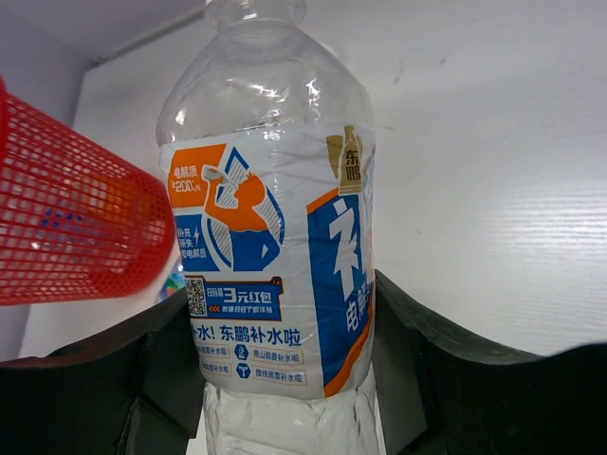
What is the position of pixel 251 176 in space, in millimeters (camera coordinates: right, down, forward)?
(-14, -14, 96)

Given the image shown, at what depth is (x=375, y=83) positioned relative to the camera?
0.382 meters

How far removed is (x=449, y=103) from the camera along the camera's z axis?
0.335 meters

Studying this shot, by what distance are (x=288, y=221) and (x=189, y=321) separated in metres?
0.040

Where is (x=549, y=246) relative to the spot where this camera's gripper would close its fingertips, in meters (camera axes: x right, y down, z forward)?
(0.183, -0.007, 0.121)

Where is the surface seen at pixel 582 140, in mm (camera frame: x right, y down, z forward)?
(206, -66, 275)

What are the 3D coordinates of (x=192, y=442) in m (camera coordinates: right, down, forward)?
(-0.032, 0.060, 0.104)

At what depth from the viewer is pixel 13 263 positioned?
32.6 cm

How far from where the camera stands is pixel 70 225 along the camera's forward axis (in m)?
0.362

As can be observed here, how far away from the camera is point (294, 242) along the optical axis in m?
0.097

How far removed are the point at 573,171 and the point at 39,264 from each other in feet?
1.505

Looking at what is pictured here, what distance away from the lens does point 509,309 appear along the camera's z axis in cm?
27.4

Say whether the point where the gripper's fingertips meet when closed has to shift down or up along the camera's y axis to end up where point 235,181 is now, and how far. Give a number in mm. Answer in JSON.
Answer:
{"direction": "up", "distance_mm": 32}

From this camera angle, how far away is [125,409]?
0.067 meters

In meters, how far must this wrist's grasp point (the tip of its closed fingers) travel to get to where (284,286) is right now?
0.051

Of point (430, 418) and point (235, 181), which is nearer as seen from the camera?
point (430, 418)

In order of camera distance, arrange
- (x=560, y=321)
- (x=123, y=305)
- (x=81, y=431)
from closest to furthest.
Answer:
(x=81, y=431) → (x=560, y=321) → (x=123, y=305)

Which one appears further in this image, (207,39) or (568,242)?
(207,39)

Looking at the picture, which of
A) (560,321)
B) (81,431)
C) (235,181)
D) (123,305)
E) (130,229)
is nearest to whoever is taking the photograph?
(81,431)

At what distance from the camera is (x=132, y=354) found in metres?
0.073

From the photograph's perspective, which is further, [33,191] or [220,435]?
[33,191]

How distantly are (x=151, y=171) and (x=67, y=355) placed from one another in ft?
1.725

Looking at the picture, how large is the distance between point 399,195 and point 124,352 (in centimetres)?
29.8

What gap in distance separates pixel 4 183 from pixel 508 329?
40.7cm

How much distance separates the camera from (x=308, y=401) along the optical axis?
10.5cm

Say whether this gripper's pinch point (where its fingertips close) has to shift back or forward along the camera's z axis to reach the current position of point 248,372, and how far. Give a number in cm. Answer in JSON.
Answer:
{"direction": "back", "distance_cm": 4.5}

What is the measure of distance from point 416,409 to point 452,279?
24.5 cm
